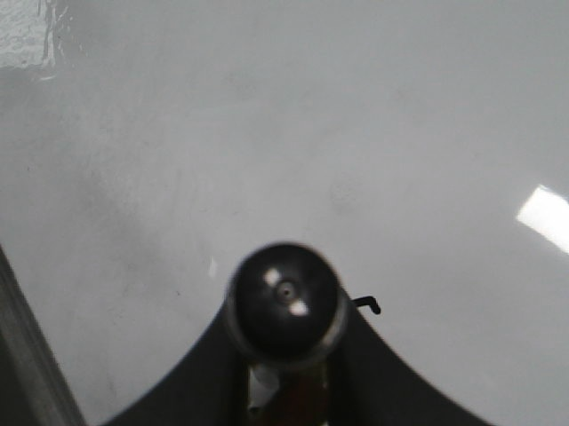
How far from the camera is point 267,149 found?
233 mm

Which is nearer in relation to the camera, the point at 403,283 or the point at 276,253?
the point at 276,253

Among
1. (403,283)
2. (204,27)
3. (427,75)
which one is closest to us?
(403,283)

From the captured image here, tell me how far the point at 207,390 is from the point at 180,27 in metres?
0.267

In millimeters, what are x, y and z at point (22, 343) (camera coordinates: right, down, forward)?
(-134, 70, 222)

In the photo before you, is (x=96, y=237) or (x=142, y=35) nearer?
(x=96, y=237)

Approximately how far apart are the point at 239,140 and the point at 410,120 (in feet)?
0.299

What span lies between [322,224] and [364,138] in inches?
1.88

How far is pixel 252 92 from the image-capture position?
0.250m

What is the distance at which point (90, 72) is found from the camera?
301mm

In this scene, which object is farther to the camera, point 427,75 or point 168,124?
point 168,124

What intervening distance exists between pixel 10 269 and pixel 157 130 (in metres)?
0.115

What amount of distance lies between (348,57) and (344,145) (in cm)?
5.3

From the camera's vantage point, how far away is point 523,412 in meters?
0.161

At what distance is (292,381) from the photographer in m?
0.094

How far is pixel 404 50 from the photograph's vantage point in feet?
0.740

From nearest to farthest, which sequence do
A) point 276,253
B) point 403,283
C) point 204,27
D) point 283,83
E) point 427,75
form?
point 276,253 → point 403,283 → point 427,75 → point 283,83 → point 204,27

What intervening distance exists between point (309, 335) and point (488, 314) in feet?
0.392

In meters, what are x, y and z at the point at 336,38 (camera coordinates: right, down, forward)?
(0.027, -0.092, 0.242)

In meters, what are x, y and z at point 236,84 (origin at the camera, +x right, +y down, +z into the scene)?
(-0.030, -0.070, 0.255)

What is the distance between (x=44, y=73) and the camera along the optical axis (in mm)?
318

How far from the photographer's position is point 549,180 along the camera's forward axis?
0.600 ft

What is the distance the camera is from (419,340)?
17.9cm
